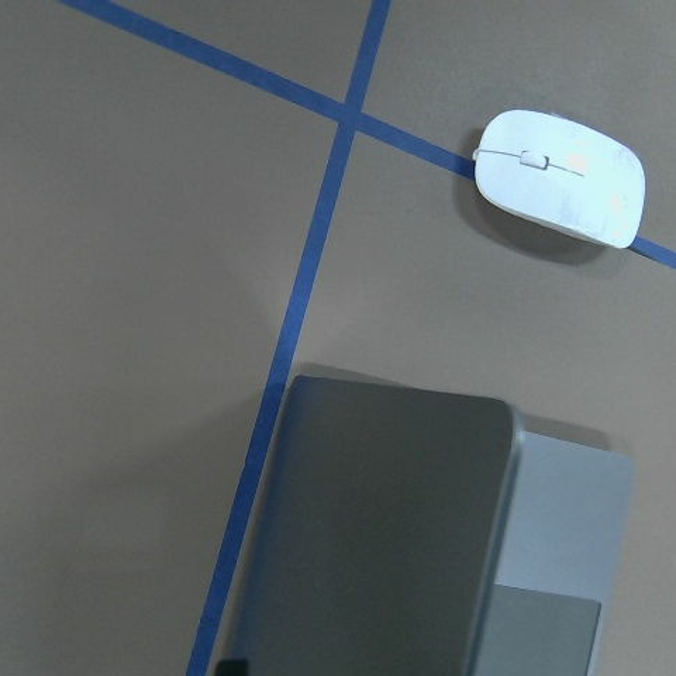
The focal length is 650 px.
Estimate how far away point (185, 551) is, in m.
0.309
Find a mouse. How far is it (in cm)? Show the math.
Position in the image: (554, 172)
Endpoints: (544, 224), (581, 125)
Apparent span = √((581 - 544)² + (224 - 125)²) = 106 px
Physical span ≈ 5.9 cm
Distance = focal length · physical span / apparent span = 650 · 5.9 / 106 = 36.2 cm
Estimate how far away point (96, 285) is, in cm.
29.7
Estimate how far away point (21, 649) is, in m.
0.287
